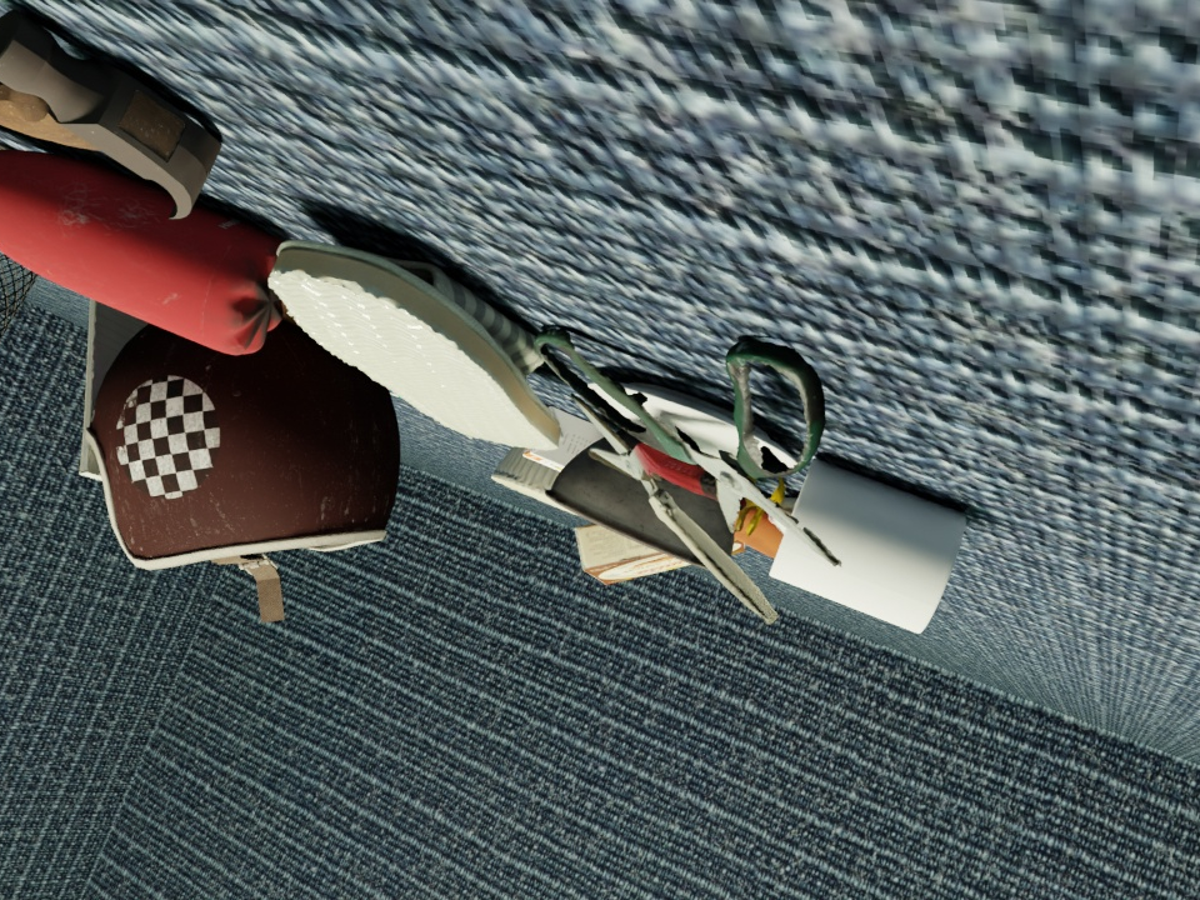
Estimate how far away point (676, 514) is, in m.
0.70
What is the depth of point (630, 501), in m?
0.80
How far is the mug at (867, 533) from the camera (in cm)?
67.9
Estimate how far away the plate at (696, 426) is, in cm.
67.7
